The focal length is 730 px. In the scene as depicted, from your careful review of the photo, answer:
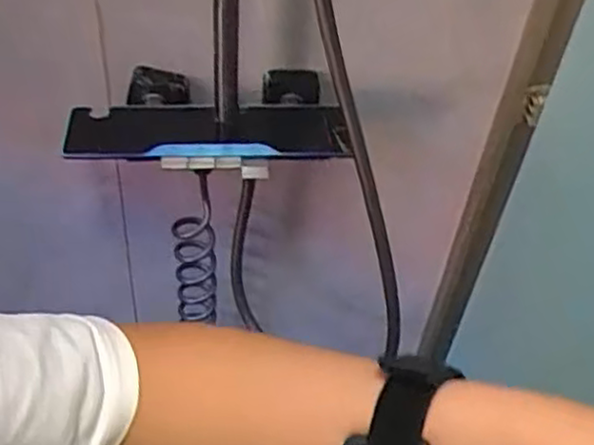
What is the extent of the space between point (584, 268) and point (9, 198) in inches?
27.30

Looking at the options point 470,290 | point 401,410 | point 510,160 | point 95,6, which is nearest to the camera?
point 401,410

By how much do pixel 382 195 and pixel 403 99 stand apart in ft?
0.439

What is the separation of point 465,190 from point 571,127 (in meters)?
0.151

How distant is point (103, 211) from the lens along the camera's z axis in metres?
0.894

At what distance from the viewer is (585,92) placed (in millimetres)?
746

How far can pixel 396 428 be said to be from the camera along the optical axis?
0.939 ft

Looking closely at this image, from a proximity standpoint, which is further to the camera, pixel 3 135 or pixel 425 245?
pixel 425 245

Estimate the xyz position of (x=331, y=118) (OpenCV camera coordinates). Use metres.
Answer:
(0.036, -0.108, 0.757)

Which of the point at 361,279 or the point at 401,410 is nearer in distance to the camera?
the point at 401,410

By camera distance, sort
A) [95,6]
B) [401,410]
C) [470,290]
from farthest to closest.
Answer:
1. [470,290]
2. [95,6]
3. [401,410]

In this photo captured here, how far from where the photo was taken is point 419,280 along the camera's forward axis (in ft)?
3.212

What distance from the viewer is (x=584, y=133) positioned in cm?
78.4

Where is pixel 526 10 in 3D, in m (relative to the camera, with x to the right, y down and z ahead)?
(0.231, -0.213, 0.747)

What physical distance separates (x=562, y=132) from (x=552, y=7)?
0.440ft

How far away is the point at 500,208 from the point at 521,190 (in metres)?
0.037

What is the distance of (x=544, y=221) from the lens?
86.6cm

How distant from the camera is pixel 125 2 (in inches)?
29.28

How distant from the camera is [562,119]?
0.779 m

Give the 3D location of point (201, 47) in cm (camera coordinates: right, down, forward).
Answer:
(-10.2, -18.7, 77.4)

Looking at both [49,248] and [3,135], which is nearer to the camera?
[3,135]

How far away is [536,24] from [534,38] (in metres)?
0.016

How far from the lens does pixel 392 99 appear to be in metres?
0.821
